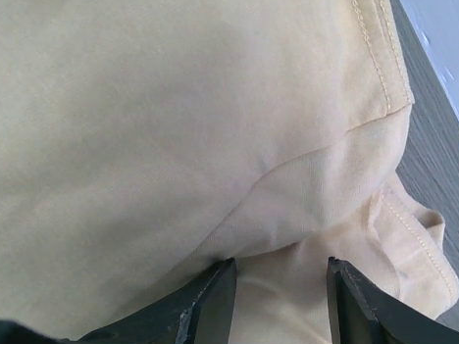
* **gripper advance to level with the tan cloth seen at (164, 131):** 22mm
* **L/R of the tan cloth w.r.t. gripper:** left
